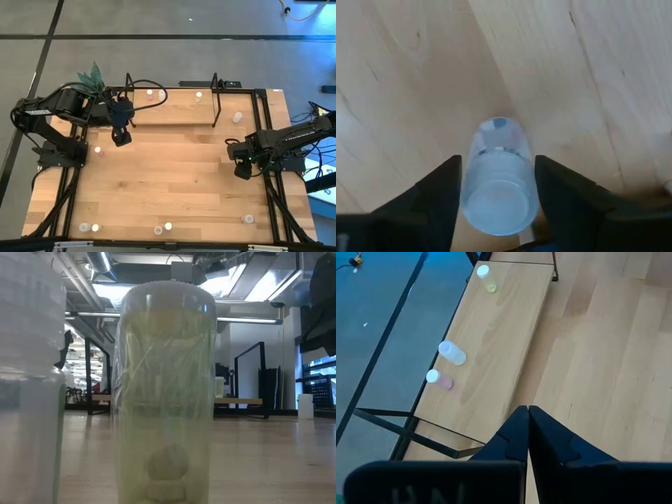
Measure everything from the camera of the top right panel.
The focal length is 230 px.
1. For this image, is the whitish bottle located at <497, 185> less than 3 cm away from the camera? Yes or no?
No.
